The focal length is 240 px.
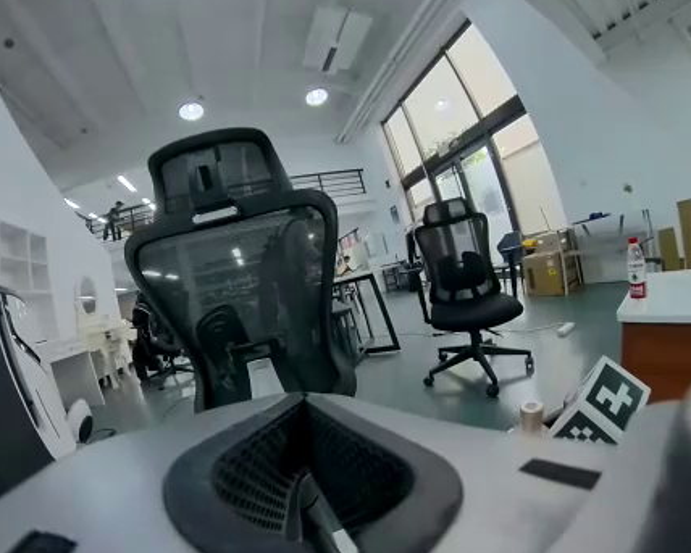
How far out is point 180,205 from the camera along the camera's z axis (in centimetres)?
43.6

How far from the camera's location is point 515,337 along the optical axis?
182.6 centimetres

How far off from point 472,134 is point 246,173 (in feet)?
16.013

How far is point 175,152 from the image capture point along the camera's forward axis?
0.381 meters

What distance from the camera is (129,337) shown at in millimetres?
2714

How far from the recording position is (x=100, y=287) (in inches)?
100.94

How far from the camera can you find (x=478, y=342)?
1382 mm

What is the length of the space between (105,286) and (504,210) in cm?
671.5

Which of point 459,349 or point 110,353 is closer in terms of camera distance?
point 459,349

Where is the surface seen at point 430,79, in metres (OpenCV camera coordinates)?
(1.909, -4.070, 4.276)

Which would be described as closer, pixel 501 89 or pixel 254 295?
pixel 254 295

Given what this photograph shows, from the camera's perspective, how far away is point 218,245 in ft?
1.610

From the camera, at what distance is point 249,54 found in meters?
3.592

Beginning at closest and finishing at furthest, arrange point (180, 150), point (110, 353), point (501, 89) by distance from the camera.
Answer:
point (180, 150) → point (110, 353) → point (501, 89)

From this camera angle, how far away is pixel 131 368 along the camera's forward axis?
8.766 ft

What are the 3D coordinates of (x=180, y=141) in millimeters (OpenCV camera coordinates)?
(-315, -272, 374)

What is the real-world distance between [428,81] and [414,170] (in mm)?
1965

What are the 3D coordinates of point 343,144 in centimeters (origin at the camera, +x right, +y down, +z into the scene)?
(1.7, -362.6, 624.5)

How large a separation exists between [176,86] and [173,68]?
45.3cm

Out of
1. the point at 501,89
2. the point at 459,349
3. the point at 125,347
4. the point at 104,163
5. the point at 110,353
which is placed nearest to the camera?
the point at 459,349

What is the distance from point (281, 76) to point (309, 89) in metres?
0.716

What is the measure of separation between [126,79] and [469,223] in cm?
619.5

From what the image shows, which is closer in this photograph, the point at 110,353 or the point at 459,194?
the point at 110,353
